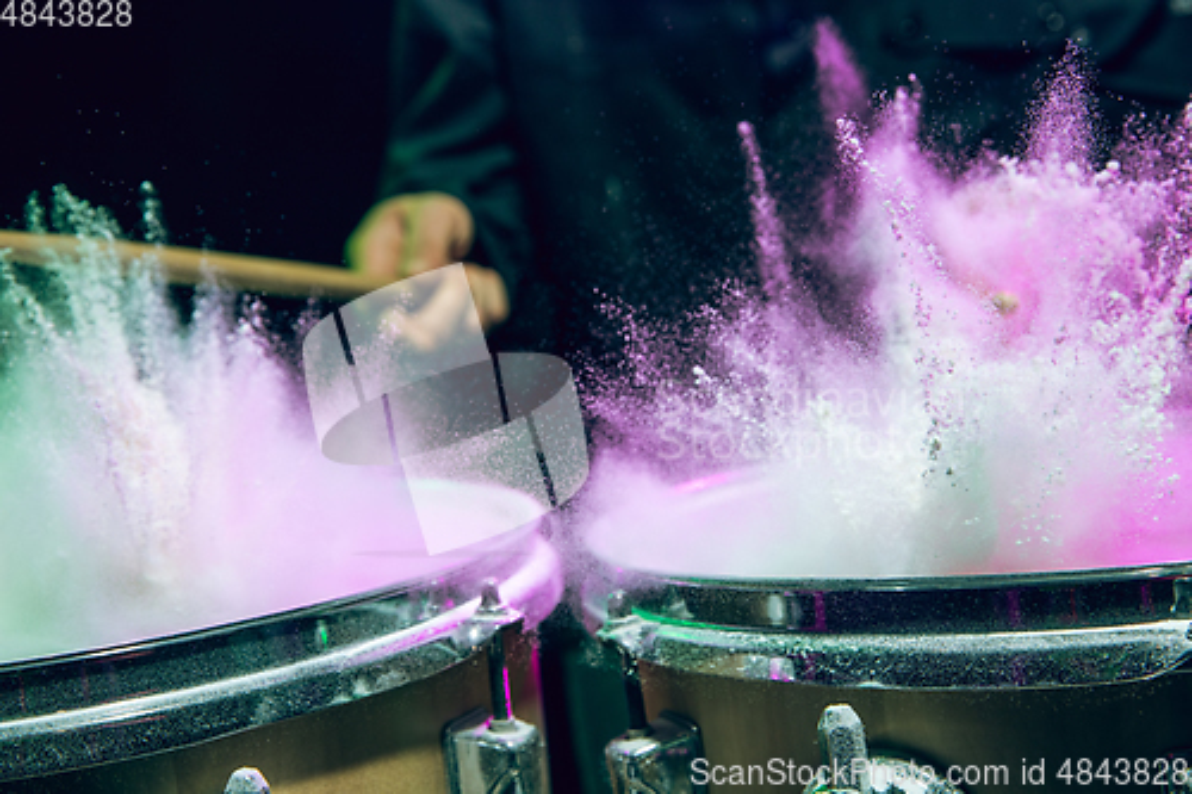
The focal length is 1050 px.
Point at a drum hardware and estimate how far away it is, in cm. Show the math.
Location: (499, 730)
Opposite edges: (489, 580), (497, 792)
Size in the image = √((497 − 489)² + (792 − 580)²) = 212 px
Physical size ≈ 8.0 cm
Depth = focal length × physical size / size in the image = 1050 × 8.0 / 212 = 39.6 cm
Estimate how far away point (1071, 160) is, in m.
0.46
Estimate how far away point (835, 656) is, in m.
0.35
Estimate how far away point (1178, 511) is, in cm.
38.8
